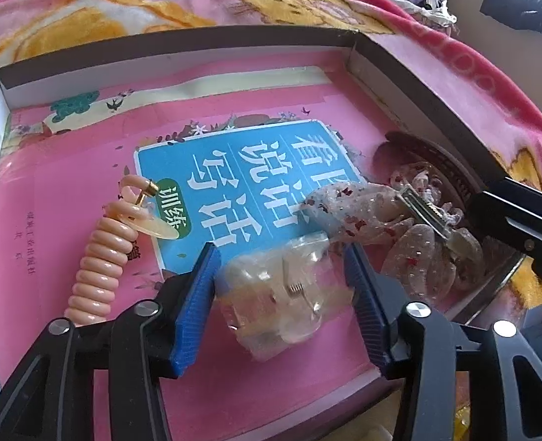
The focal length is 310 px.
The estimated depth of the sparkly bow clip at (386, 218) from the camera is 0.14 m.
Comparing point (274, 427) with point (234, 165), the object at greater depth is point (234, 165).
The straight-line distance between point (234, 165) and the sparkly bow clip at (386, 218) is 0.08 m.
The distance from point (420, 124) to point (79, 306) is 0.24 m.
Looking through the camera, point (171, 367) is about 0.07 m away.
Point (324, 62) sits 0.24 m from the camera.
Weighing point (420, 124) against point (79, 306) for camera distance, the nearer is point (79, 306).
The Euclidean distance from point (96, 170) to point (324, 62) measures 0.20 m.
